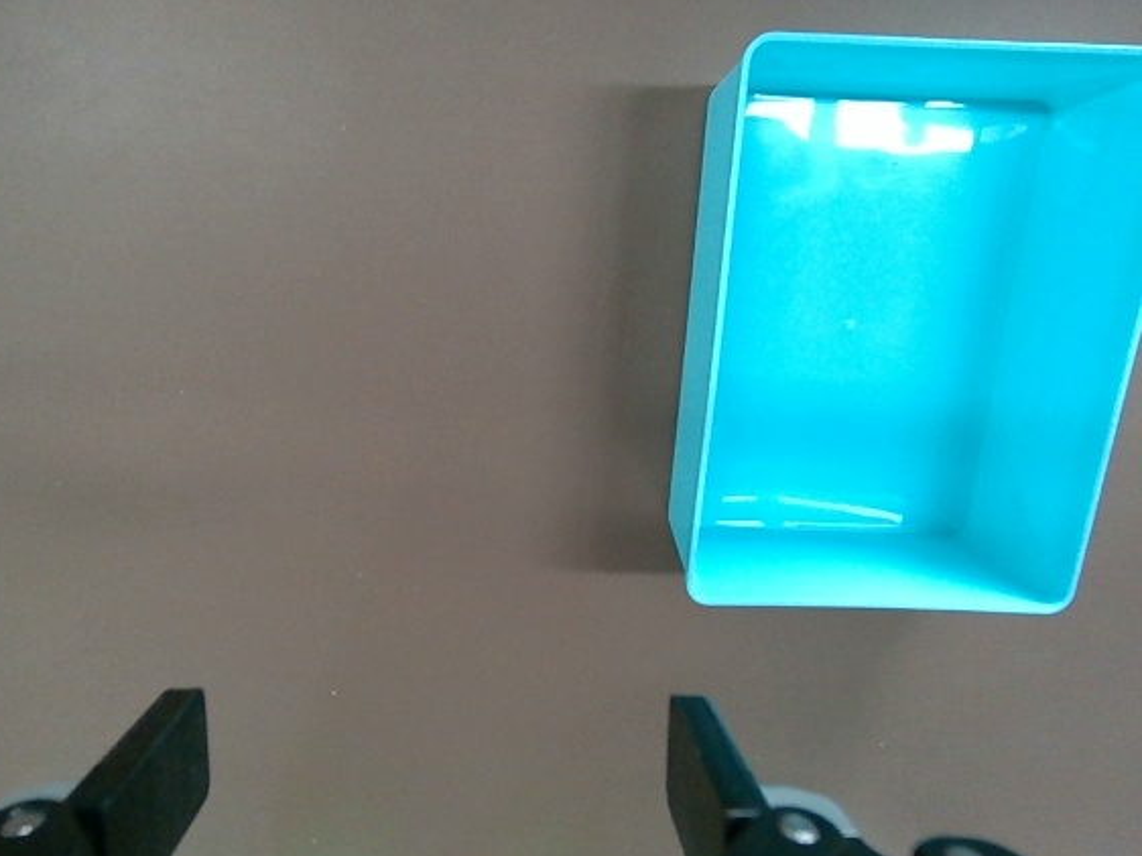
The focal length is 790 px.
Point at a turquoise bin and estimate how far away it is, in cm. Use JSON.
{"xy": [919, 275], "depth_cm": 52.0}
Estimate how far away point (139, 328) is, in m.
0.532
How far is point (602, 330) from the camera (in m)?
0.534
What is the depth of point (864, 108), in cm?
49.4
